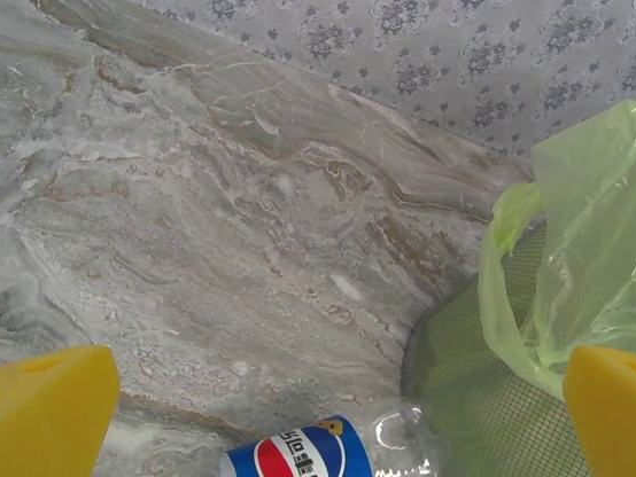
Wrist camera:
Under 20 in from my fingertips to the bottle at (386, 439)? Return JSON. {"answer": true}
